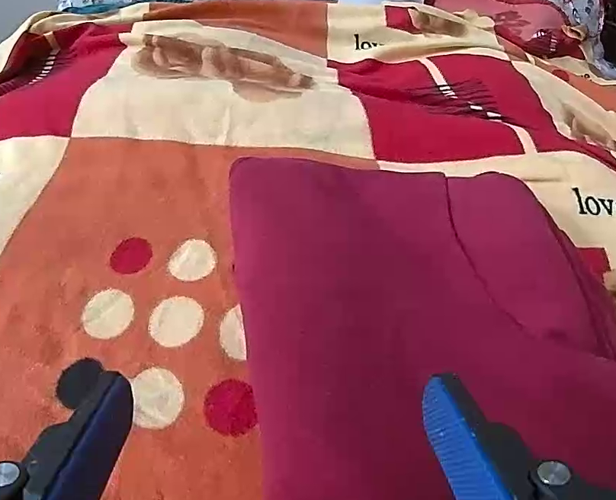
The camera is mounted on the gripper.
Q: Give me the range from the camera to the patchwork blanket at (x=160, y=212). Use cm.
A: Approximately 32.0 cm.
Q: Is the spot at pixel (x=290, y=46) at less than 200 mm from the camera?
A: no
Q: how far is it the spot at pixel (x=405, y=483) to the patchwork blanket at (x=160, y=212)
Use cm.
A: 24.9 cm
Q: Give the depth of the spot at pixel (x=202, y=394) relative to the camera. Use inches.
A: Roughly 8.7 in from the viewpoint.
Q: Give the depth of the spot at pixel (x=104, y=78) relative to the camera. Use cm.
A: Estimated at 40.5 cm.
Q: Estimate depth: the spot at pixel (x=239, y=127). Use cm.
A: Approximately 36.8 cm.
